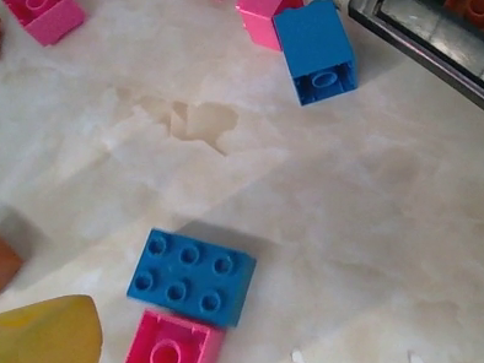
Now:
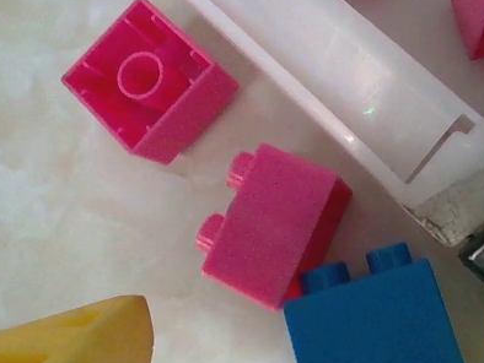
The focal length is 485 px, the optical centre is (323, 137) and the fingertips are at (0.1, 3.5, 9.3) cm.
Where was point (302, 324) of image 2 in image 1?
[280, 23]
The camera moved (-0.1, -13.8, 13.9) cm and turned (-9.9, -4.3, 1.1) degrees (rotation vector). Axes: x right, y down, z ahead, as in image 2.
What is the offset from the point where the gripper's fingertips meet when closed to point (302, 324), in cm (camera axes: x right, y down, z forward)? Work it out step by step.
Same point in image 1: (280, 23)
Lens distortion: small
Corrected for the turn = (280, 23) rotated by (9.9, 4.3, -1.1) degrees = (312, -69)
Disparity in y = -69 − 324 = -393 px
Pixels from centre = -69 − 137 = -206 px
Depth = (focal length × move down − pixels from centre × move ahead) ÷ disparity = (485 × (-13.8) − (-206) × 13.9) ÷ (-393) = (-6693 − (-2863.4)) ÷ (-393) = -3829.6 ÷ (-393) = 9.7 cm
Right of the camera = (x − centre x) × depth ÷ focal length = (302 − 323) × 9.7 ÷ 485 = -0.4 cm
Down from the camera = (y − centre y) × depth ÷ focal length = (324 − 137) × 9.7 ÷ 485 = 3.7 cm
Offset = (right, down, depth) − fingertips = (-0.4, 3.7, 9.7) − (0.1, 3.5, 9.3) = (-0.5, 0.2, 0.4) cm
Between the fingers? yes
